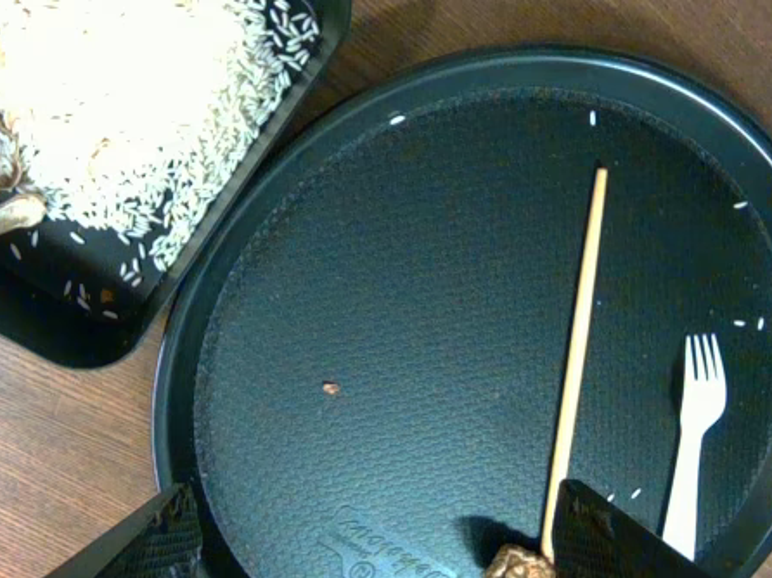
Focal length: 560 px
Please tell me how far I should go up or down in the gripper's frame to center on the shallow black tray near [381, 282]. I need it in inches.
It's 1.4 inches down in the gripper's frame.
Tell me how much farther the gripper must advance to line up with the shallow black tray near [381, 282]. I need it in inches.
Around 7.1 inches to go.
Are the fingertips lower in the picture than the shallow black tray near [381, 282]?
Yes.
